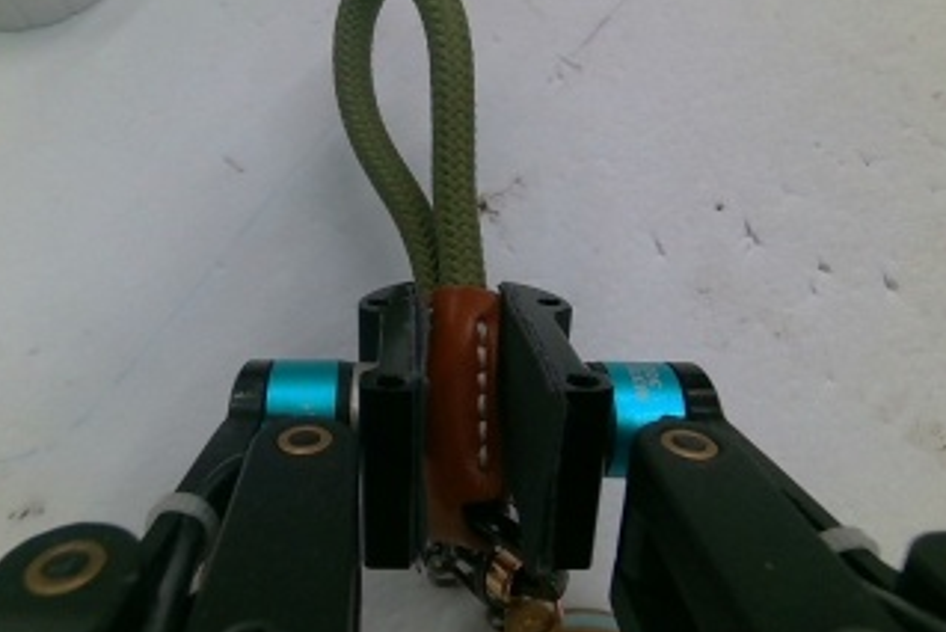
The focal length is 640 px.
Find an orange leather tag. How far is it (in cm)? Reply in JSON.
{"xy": [464, 428], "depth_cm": 9.0}
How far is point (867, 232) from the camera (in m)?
0.138
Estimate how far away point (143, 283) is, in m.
0.139
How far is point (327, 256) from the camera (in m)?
0.140
